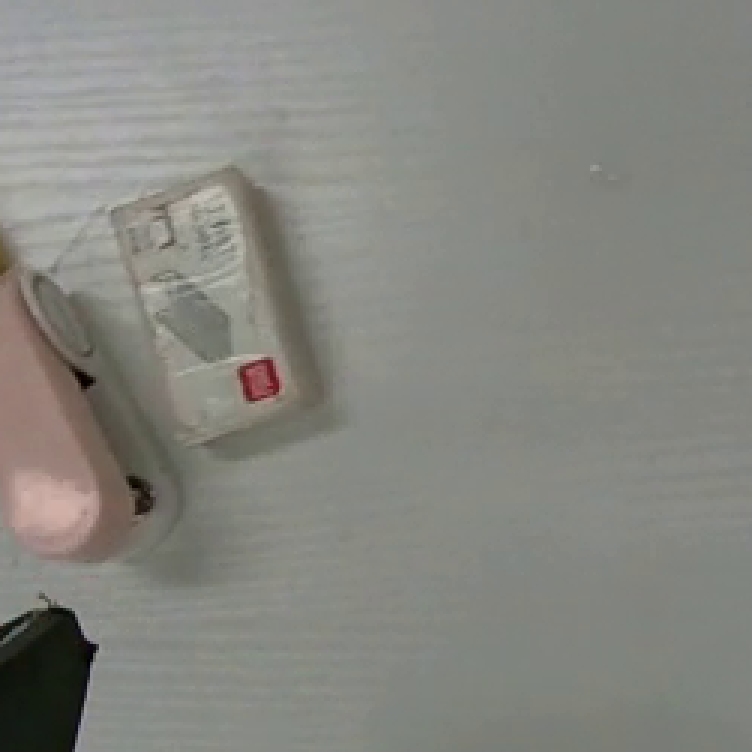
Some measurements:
**Longest side of the white eraser — how long, in cm?**
5.4

**Compared to 1 cm, is the white eraser wider?**
yes

**What's the camera depth reading for the white eraser, in cm?**
25.4

